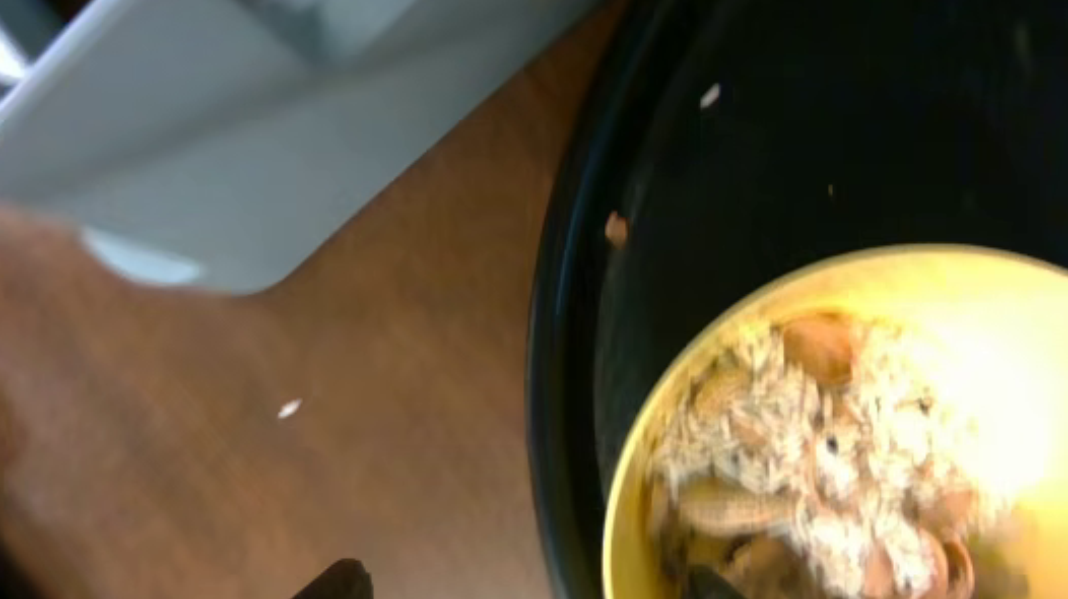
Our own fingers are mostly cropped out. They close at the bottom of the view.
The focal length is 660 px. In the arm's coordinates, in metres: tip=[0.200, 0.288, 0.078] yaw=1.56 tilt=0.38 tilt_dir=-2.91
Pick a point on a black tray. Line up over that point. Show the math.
Black tray: pixel (945, 118)
Going straight down, the gripper lands at: (544, 475)
Error right in the picture: about 0.098 m
Error up in the picture: about 0.090 m
Picture right, in the arm's axes = (cos(yaw), sin(yaw)) = (cos(1.56), sin(1.56)) = (0.011, 1.000)
Picture up, in the arm's axes = (-sin(yaw), cos(yaw)) = (-1.000, 0.011)
Move = error right * picture right + error up * picture up = 0.098 * (0.011, 1.000) + 0.090 * (-1.000, 0.011) = (-0.089, 0.099) m
Target = tip + move = (0.200, 0.288) + (-0.089, 0.099) = (0.111, 0.387) m
Distance to move = sqrt((-0.089)^2 + 0.099^2) = 0.133 m
Lined up to begin with (within 0.02 m)? 0.133 >= 0.02, so no
